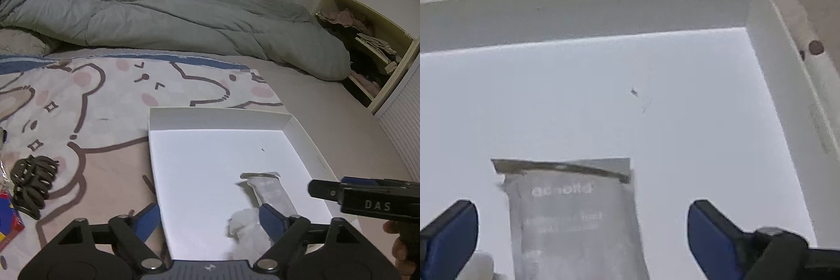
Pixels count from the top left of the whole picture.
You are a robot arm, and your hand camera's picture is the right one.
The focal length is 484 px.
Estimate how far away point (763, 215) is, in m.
0.264
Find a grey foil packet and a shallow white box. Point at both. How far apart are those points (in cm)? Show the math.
Grey foil packet: at (581, 249), depth: about 23.7 cm
Shallow white box: at (556, 20), depth: about 35.4 cm
Offset across the image: about 13.4 cm
Depth offset = 35.4 - 23.7 = 11.7 cm
Straight-line distance = sqrt(offset across the image^2 + depth offset^2) = sqrt(13.4^2 + 11.7^2) = 17.8 cm
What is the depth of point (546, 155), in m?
0.300
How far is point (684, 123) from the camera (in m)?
0.310
